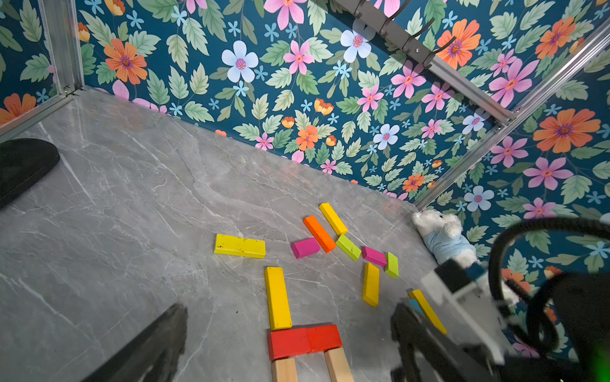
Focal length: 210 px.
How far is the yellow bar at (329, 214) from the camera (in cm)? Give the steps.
True size ≈ 9.2 cm
Opposite edges: (322, 203), (344, 234)
Size in pixels = √((344 - 322)² + (234 - 203)²) = 38 px
Depth = focal length · true size / size in pixels = 210 · 9.2 / 38 = 50.8 cm
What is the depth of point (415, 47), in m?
0.510
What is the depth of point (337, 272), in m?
0.449
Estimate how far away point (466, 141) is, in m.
0.737
